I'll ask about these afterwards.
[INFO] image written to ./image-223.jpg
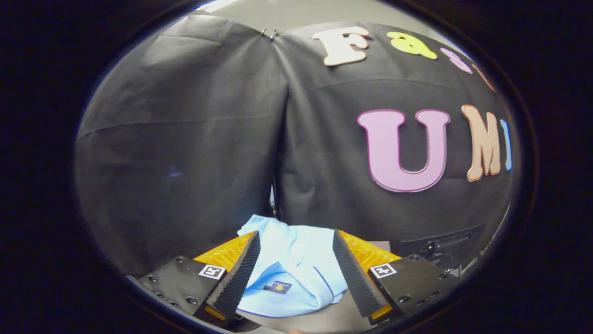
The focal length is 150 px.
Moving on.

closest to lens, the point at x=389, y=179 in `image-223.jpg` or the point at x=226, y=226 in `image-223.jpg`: point at x=226, y=226 in `image-223.jpg`
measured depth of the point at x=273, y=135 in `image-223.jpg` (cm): 45
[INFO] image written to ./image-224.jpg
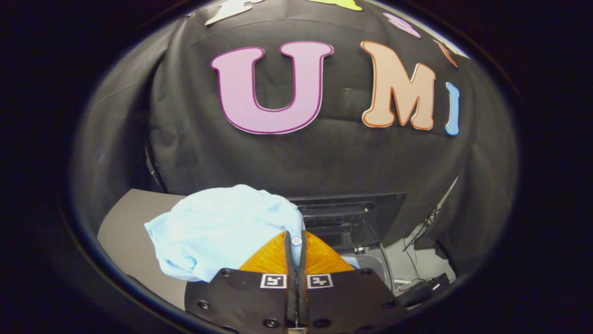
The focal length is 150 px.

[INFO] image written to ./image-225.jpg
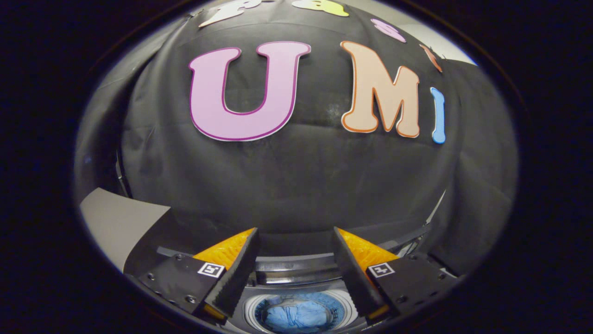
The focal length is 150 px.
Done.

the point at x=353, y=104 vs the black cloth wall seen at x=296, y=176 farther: black cloth wall seen at x=296, y=176
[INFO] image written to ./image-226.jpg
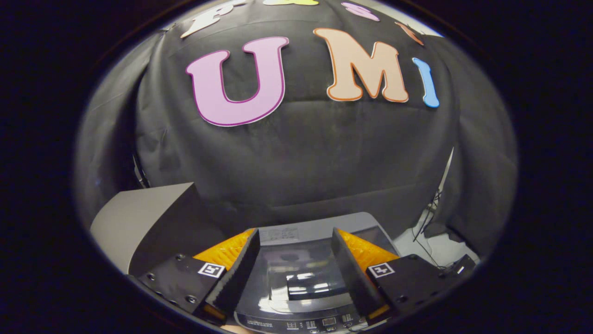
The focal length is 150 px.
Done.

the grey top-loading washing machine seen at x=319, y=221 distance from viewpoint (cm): 38
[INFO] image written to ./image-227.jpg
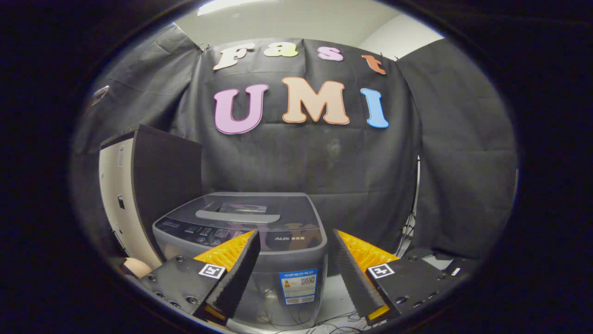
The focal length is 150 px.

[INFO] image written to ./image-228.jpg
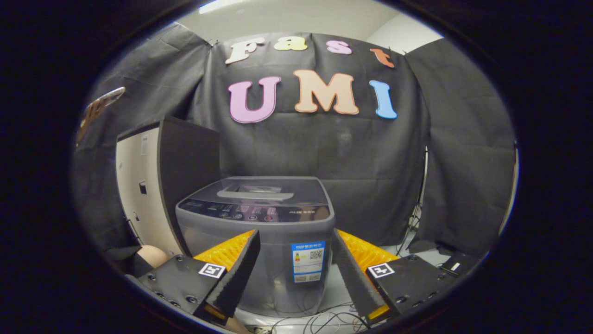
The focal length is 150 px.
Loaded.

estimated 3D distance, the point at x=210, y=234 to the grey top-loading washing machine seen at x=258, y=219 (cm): 11
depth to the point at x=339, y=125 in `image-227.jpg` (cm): 69
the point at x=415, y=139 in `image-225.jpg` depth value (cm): 39
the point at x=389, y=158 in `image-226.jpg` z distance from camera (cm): 47
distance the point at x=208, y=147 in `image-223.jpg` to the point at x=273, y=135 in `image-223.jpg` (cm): 21
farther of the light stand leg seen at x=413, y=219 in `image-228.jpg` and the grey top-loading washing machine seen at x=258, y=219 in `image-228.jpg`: light stand leg
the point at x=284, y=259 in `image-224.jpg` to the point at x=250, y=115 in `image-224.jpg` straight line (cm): 38
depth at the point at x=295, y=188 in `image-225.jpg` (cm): 39
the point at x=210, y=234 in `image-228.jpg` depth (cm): 23
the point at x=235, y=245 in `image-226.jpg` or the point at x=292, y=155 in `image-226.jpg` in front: point at x=235, y=245 in `image-226.jpg`
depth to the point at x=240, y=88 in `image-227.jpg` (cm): 64
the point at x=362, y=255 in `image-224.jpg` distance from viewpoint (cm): 34
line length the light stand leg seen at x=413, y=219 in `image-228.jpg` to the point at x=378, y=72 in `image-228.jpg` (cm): 120
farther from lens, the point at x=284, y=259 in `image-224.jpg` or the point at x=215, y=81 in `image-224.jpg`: point at x=215, y=81 in `image-224.jpg`
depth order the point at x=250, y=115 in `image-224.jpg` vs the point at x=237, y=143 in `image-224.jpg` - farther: point at x=237, y=143 in `image-224.jpg`
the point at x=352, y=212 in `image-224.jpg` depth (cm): 27
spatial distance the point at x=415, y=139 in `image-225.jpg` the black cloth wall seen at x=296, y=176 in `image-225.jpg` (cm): 42
